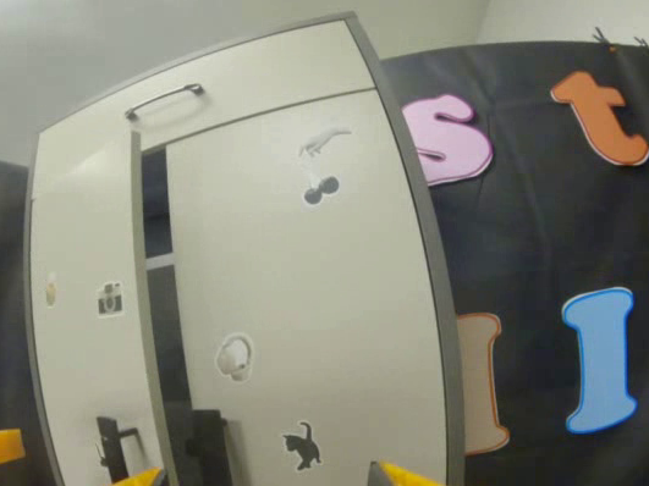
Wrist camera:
camera to the shoe cabinet seen at [262, 92] distance pls -> 44.8 centimeters
I'd like to know which is nearer the camera: pixel [476, 304] or pixel [102, 93]. -> Pixel [102, 93]
Do you think pixel [366, 366] or pixel [367, 48] is closer to the camera? -> Pixel [366, 366]
In this image, is pixel [568, 182] over 140 centimeters away from the camera? -> No
I'm checking: pixel [225, 266] further than 20 centimeters from the camera? -> Yes
I'm checking: pixel [593, 225] further than 110 centimeters from the camera? -> No
